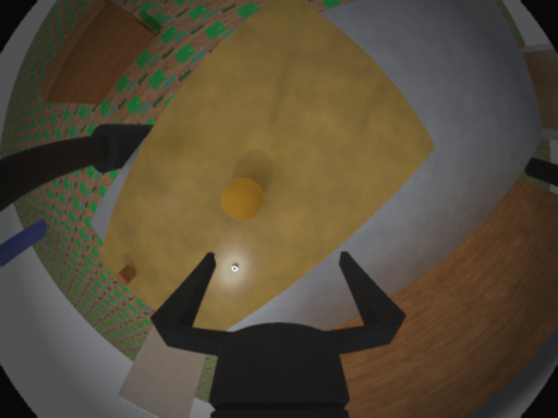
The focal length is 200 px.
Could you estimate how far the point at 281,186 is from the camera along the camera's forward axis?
11.08 inches

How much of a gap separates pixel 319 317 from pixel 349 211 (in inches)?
9.57

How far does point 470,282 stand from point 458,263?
0.095m

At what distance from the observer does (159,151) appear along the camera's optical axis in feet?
0.862

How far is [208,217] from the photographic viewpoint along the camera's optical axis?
0.299 m

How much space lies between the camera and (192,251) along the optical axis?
321 millimetres

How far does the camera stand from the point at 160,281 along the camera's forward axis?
35.0cm

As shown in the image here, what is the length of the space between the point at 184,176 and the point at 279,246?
0.185 m

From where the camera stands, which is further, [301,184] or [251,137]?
[301,184]

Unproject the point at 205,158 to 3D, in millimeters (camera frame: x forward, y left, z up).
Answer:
(268, 107, 73)

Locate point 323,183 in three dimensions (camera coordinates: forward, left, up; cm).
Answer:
(27.9, -6.3, 3.7)

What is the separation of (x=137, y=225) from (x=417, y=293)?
810 millimetres

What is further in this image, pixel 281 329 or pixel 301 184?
pixel 301 184

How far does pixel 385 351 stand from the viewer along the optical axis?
43.1cm

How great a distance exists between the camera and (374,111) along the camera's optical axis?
241 mm

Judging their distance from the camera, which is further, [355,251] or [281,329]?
[355,251]

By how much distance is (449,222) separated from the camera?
299mm
